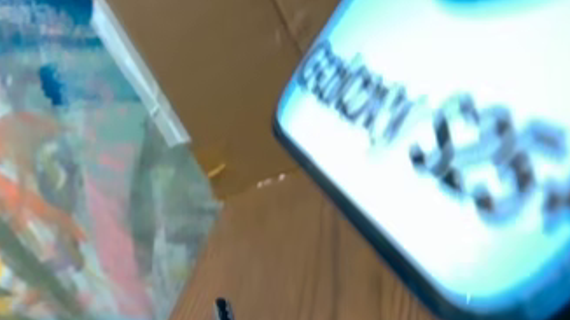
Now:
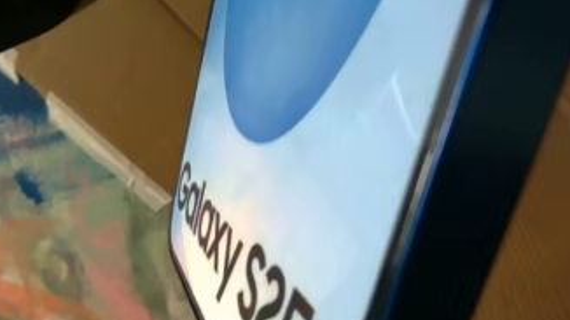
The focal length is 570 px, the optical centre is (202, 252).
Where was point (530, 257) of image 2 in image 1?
hidden
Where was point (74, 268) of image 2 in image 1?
[73, 179]
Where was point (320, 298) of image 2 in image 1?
moved
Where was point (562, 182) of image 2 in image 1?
out of view
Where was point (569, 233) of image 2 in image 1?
out of view
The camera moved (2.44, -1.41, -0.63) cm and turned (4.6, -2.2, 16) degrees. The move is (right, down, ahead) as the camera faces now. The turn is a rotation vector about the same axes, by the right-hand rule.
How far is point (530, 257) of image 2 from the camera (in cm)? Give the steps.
Same point in image 1: hidden, so can't triangulate
Depth by eye ≈ 40.7 cm
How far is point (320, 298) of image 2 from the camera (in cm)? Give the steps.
Same point in image 1: it moved, so can't triangulate
Depth by eye ≈ 5.1 cm
